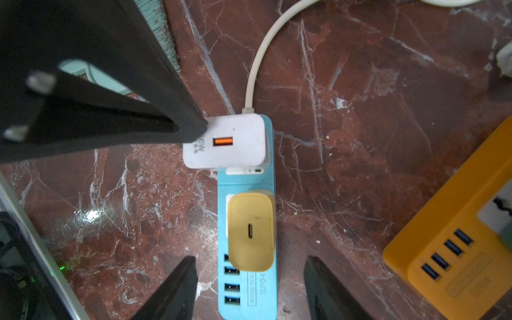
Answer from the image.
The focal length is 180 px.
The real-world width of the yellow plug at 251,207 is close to 2.9 centimeters.
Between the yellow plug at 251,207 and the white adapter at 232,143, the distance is 3.7 centimeters.
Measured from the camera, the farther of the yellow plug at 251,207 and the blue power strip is the blue power strip.
